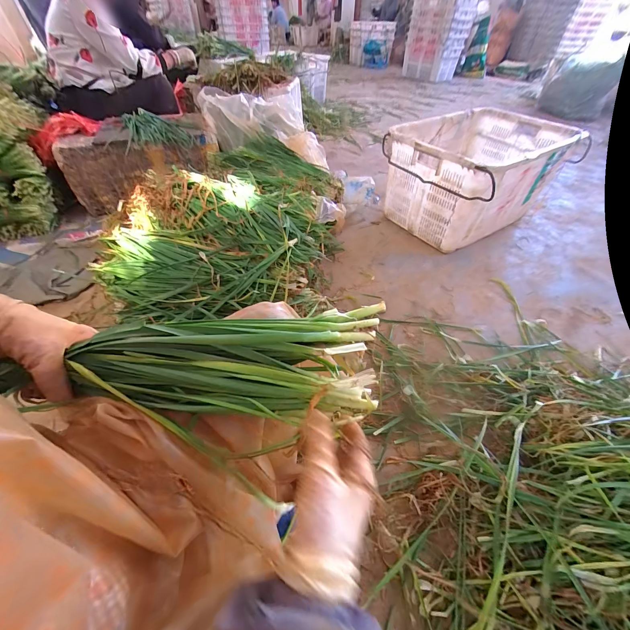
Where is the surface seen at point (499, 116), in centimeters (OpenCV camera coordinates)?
(87.8, -94.5, 134.1)

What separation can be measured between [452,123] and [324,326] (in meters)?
1.47

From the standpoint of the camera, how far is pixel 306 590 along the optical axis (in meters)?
0.18

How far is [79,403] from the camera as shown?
11.74 inches

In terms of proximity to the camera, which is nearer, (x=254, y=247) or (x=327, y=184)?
(x=254, y=247)

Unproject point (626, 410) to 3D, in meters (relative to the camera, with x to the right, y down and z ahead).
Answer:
(0.691, 0.212, 0.624)

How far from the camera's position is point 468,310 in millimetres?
934

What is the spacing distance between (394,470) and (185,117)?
1.69 m

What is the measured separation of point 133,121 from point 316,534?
5.399ft

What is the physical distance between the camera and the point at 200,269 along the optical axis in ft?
2.27

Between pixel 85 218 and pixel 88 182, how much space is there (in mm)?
179

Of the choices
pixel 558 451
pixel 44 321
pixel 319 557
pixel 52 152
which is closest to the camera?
pixel 319 557

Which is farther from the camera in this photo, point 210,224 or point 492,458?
point 210,224

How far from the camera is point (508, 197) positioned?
1.08m

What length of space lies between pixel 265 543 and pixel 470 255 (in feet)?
3.91

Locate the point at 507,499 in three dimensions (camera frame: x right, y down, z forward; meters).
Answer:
(0.354, 0.340, 0.517)

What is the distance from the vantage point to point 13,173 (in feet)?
3.37

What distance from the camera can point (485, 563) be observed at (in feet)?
1.62

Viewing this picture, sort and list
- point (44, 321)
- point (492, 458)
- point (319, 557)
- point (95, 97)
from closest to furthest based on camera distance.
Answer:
point (319, 557) < point (44, 321) < point (492, 458) < point (95, 97)

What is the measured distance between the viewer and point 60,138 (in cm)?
112.0

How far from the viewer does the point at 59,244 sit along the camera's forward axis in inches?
44.13

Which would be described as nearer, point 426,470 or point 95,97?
point 426,470

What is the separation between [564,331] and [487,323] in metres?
0.23
